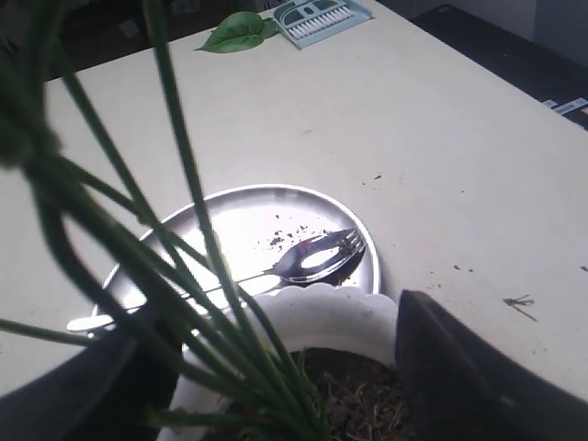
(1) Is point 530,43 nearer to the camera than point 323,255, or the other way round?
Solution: point 323,255
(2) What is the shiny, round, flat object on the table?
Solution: A metal plate
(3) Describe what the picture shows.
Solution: Green stems rise from a white scalloped pot of soil on a pale table, with a fork on a metal plate behind it and a green leaf and a light blue item near the far edge.
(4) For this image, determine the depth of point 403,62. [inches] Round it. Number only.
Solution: 21
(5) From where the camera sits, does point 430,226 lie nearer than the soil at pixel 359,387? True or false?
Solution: False
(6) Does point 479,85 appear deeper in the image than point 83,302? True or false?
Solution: True
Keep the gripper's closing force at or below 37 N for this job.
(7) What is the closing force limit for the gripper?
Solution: The gripper's closing force limit is 37 N.
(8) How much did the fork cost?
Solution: The photo can't show what the fork cost, so I can't tell.
